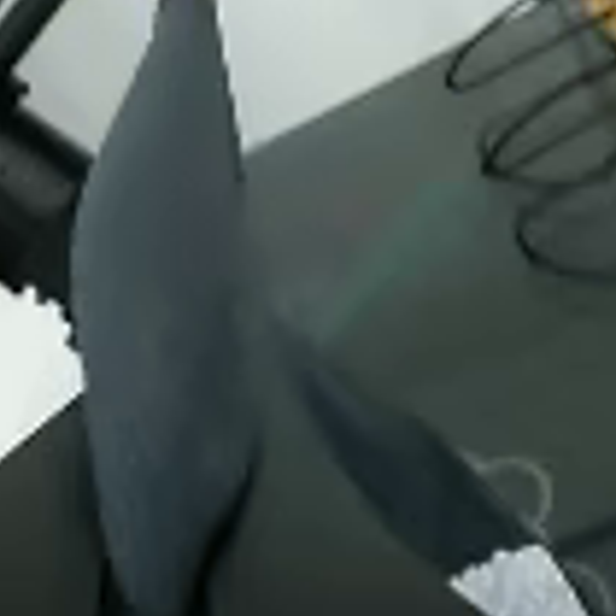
Query: Compared with pixel column 343, row 349, is pixel column 613, row 390 closer to the camera? Yes or no?
Result: yes
Query: Compared with pixel column 613, row 425, is pixel column 44, row 372 closer to the camera? Yes or no?
Result: no
Query: Compared with pixel column 519, row 466, is pixel column 448, row 302 closer to the camera? Yes or no?
Result: no
Query: Length of the straight line joining pixel column 613, row 425 and pixel column 448, row 302? (in cm) Tell me briefly.
Result: Between pixel column 613, row 425 and pixel column 448, row 302, the distance is 19 centimetres.
Query: How far away from the viewer does pixel column 572, row 220 sit? (in cm) Tell me briefly.
Result: From the lens, pixel column 572, row 220 is about 87 centimetres away.
Query: What's the length of the vector from pixel column 572, row 220 to pixel column 519, row 466? (in cm) Tell me briefly.
Result: Going straight from pixel column 572, row 220 to pixel column 519, row 466 covers 23 centimetres.
